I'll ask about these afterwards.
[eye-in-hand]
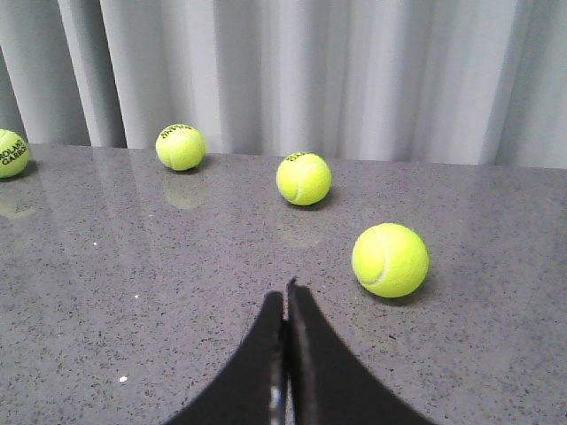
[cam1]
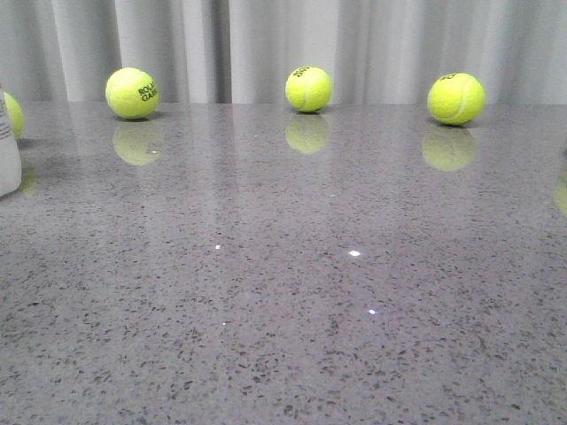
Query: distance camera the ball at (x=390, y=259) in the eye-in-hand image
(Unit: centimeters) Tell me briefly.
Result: Approximately 36.5 cm.
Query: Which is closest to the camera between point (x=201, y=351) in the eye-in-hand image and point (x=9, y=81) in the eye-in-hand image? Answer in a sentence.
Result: Point (x=201, y=351) in the eye-in-hand image is closest.
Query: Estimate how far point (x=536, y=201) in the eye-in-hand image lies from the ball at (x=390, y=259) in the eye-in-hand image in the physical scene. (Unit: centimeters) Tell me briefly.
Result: 29.8 cm
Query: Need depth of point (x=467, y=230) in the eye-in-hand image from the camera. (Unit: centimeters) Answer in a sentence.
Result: Its depth is about 49.5 cm.
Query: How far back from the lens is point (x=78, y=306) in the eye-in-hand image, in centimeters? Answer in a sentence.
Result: Point (x=78, y=306) in the eye-in-hand image sits about 39.0 cm away.
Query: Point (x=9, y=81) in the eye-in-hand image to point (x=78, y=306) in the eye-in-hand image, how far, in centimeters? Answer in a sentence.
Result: The distance is about 51.7 cm.
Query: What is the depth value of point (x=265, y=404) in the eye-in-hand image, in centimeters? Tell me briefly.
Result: 6.7 cm or so.
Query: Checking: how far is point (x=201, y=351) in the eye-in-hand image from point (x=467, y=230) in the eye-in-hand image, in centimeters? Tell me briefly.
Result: Estimated: 32.3 cm.
